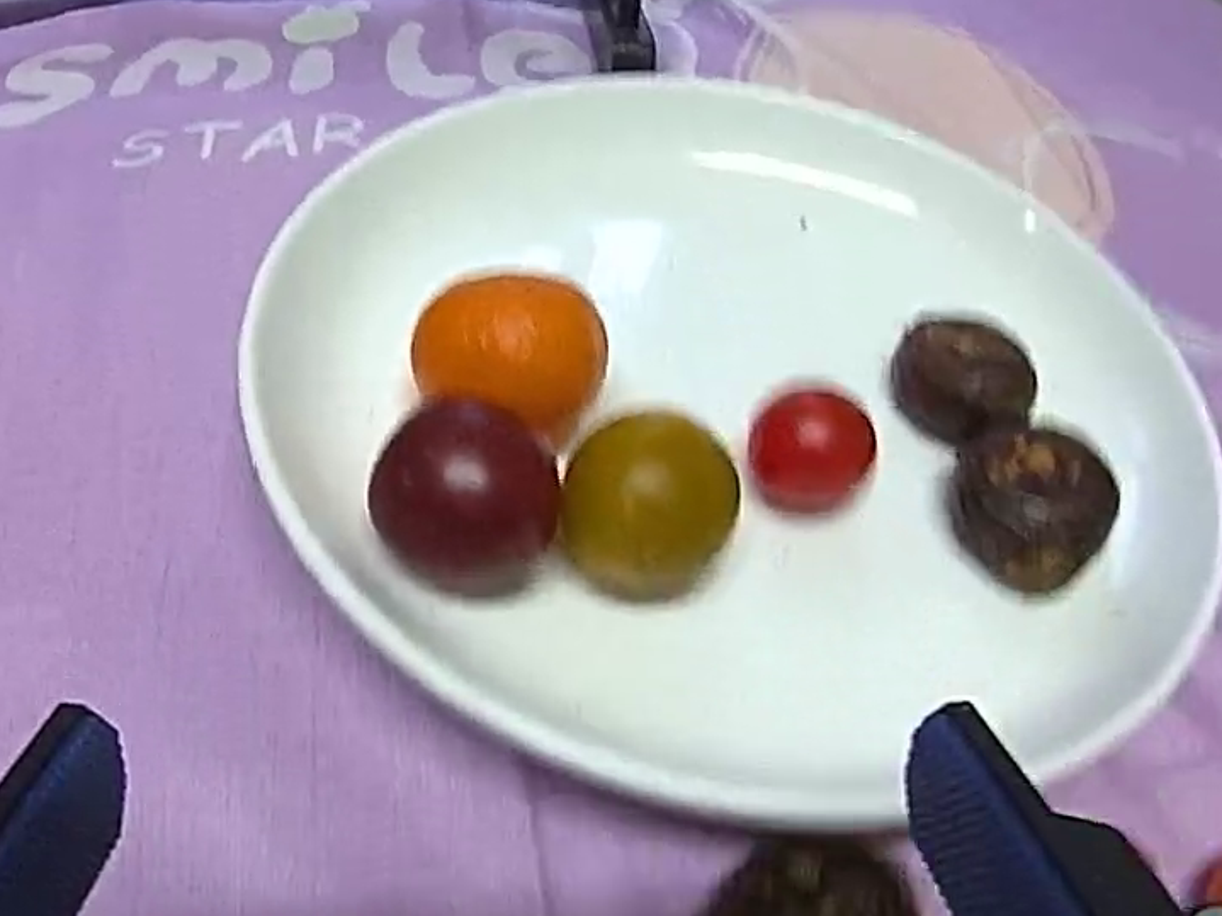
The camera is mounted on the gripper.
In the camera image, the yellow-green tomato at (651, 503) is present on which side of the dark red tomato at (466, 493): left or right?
right
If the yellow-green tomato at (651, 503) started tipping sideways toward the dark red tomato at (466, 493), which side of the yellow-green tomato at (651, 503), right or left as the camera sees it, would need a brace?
left
